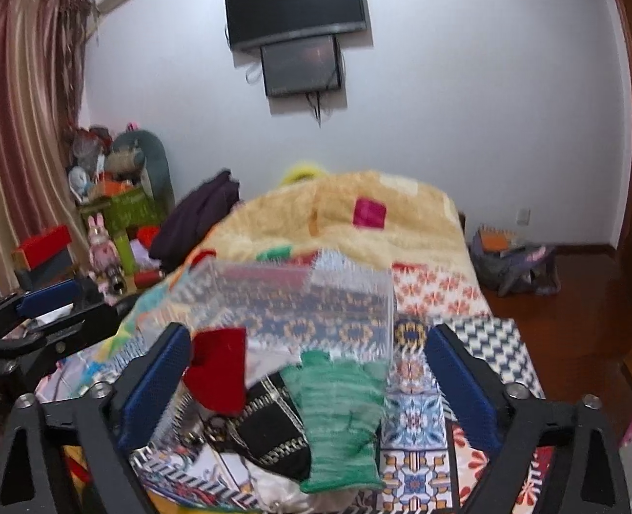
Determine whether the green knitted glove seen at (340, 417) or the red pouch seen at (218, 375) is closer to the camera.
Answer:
green knitted glove
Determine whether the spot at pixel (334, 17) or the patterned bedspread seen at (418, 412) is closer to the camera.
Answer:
patterned bedspread seen at (418, 412)
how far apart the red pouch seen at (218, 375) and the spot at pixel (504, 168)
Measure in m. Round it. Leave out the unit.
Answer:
1.71
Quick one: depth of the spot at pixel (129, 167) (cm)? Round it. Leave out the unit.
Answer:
156
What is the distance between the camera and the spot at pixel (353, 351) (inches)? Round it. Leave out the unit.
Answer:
14
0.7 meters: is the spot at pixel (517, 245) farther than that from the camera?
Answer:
Yes
